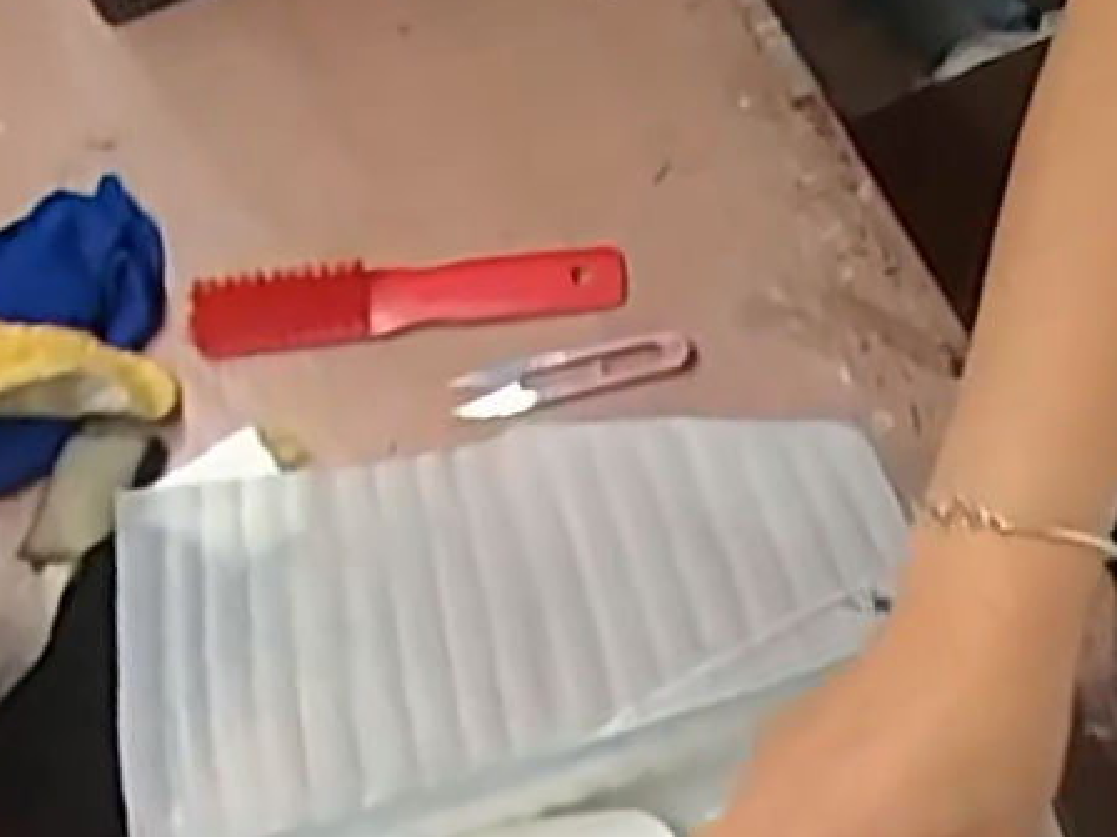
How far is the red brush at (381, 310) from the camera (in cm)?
72.8
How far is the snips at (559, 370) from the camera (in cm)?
71.9
